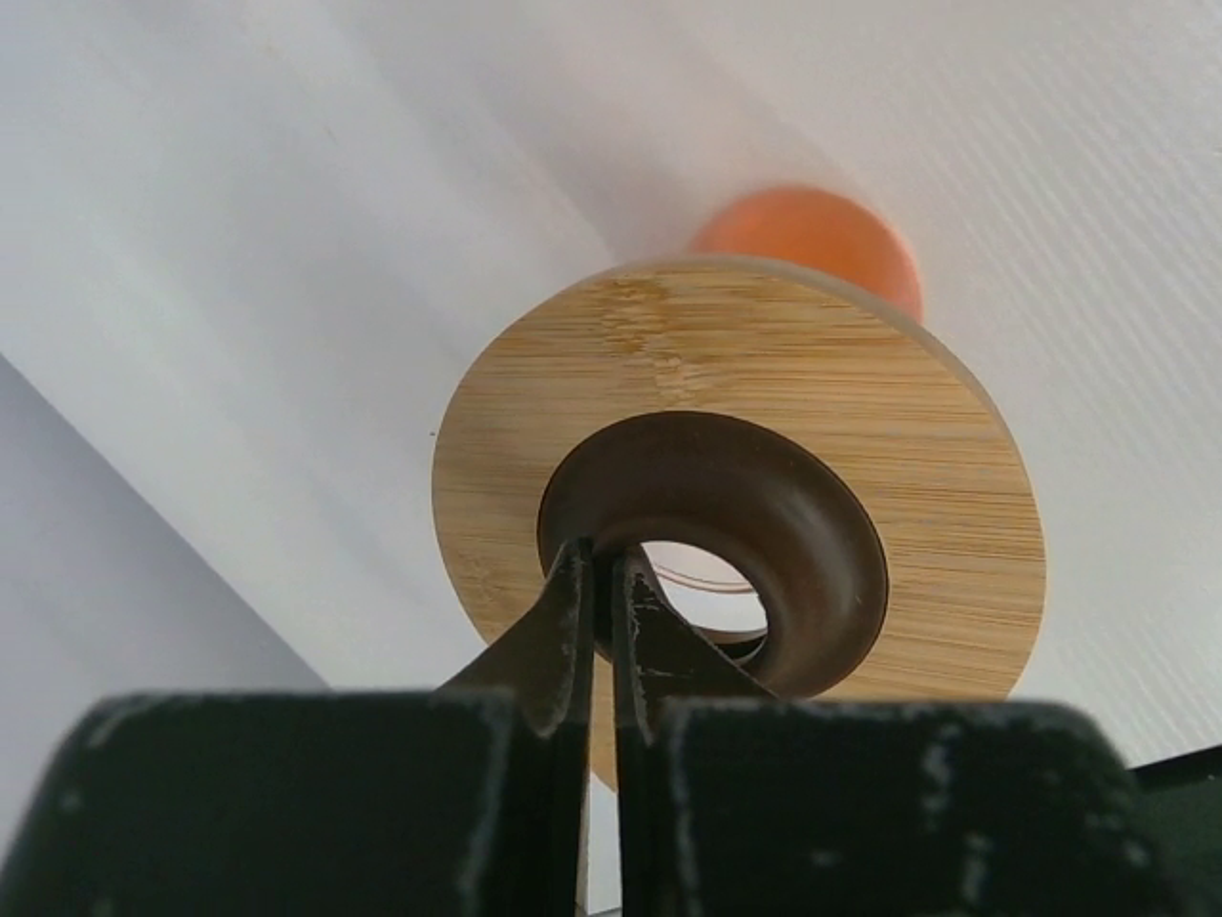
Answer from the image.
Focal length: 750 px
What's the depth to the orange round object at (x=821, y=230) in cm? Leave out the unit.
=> 25.8
